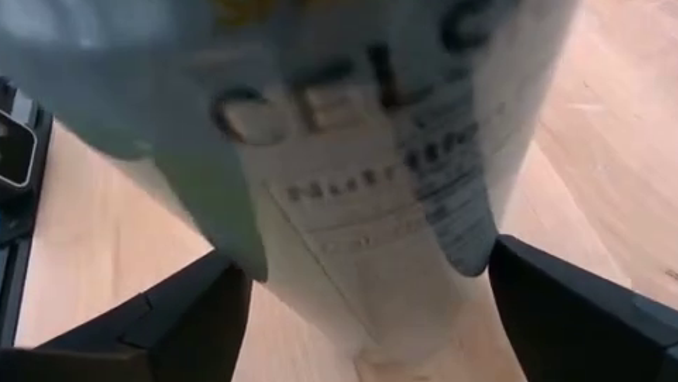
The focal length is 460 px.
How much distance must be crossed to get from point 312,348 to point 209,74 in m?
0.149

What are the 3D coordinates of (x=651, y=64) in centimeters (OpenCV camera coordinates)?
(13.0, -5.3, 18.8)

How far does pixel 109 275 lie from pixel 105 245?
0.018 meters

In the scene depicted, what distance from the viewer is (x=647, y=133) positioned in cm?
17.4

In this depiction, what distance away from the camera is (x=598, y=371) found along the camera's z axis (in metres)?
0.071

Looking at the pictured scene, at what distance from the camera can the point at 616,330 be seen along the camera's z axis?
0.066 metres

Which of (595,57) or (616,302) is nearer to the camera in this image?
(616,302)

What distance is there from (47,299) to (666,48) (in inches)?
11.92

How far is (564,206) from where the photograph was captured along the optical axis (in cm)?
17.0

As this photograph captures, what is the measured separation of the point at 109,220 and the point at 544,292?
217mm

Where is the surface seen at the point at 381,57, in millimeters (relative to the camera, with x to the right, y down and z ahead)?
(4, -12, 42)

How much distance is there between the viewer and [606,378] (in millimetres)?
69

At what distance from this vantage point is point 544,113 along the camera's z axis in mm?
191

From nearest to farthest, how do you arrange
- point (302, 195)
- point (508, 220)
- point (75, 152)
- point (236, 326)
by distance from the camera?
point (302, 195), point (236, 326), point (508, 220), point (75, 152)

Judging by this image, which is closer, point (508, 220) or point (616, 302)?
point (616, 302)

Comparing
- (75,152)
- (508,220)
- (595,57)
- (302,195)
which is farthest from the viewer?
(75,152)

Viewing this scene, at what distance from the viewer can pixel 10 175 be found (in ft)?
0.790

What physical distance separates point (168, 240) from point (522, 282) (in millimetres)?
172

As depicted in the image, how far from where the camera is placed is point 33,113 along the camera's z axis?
0.297m

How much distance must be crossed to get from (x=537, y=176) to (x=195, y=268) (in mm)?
141

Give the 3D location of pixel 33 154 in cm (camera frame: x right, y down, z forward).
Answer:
(-17.7, -2.1, 26.0)

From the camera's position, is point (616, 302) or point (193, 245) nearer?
point (616, 302)

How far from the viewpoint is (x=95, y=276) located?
21.8 centimetres
